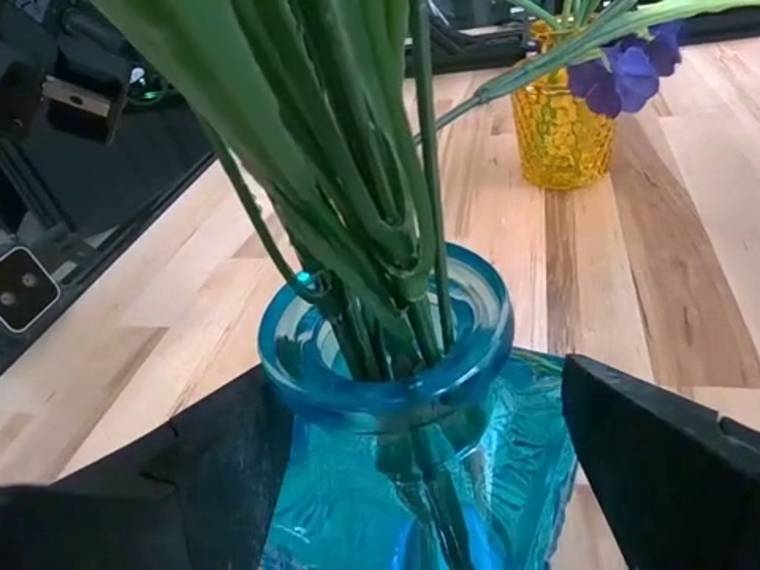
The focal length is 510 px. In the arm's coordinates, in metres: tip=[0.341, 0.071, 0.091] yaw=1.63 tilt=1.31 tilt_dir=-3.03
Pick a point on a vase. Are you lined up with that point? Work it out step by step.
Vase: at (562, 133)
Going straight down, the gripper lands: below the picture
Gap right in the picture ≈ 0.094 m
Gap up in the picture ≈ 0.246 m
Picture right, in the arm's axes = (cos(yaw), sin(yaw)) = (cos(1.63), sin(1.63)) = (-0.059, 0.998)
Picture up, in the arm's axes = (-sin(yaw), cos(yaw)) = (-0.998, -0.059)
Move = gap right * picture right + gap up * picture up = 0.094 * (-0.059, 0.998) + 0.246 * (-0.998, -0.059) = (-0.251, 0.079) m
Target = tip + move = (0.341, 0.071) + (-0.251, 0.079) = (0.090, 0.150) m
Distance to move = sqrt((-0.251)^2 + 0.079^2) = 0.263 m
Lined up (within 0.02 m)? 0.263 >= 0.02, so no
